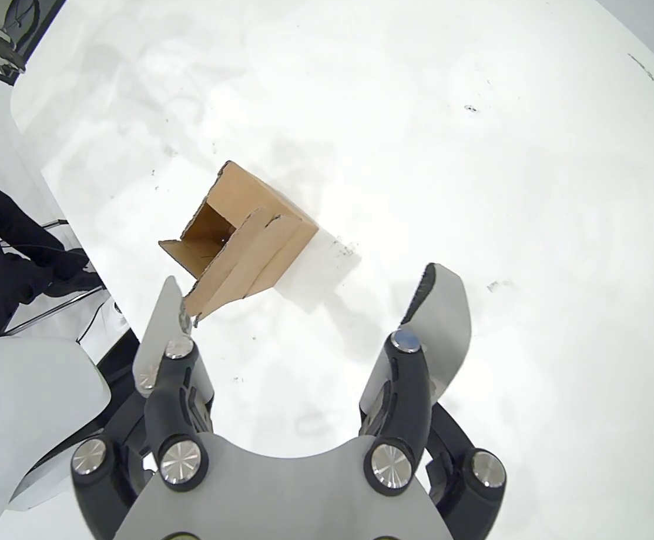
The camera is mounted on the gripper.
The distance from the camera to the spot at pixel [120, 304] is fourteen inches.
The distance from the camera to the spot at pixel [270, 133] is twelve inches.
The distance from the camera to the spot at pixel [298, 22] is eleven inches.
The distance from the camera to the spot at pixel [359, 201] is eleven inches.
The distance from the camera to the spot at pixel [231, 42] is twelve inches.
